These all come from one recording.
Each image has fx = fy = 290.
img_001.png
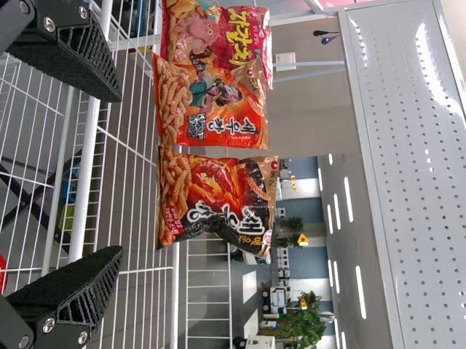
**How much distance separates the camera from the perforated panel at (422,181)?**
18.6 inches.

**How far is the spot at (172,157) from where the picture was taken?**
18.3 inches.

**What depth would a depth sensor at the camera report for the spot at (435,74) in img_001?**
20.3 inches.

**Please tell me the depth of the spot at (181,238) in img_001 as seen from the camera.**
18.2 inches.

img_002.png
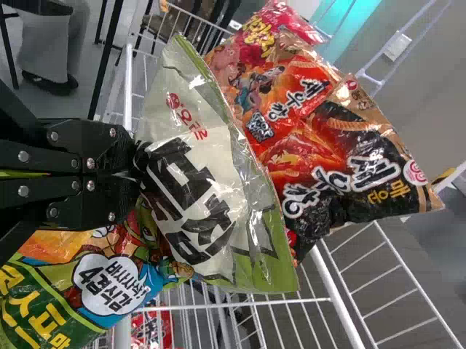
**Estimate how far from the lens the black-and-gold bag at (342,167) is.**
11.8 inches.

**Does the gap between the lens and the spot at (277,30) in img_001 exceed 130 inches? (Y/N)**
N.

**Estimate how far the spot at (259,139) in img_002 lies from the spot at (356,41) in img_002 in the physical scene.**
65.4 inches.

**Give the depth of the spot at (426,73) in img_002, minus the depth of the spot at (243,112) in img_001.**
31.8 inches.

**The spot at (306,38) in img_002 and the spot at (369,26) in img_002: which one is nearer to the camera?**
The spot at (306,38) in img_002.

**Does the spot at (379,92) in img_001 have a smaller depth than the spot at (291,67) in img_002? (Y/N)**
N.

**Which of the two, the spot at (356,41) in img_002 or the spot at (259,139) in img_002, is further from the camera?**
The spot at (356,41) in img_002.

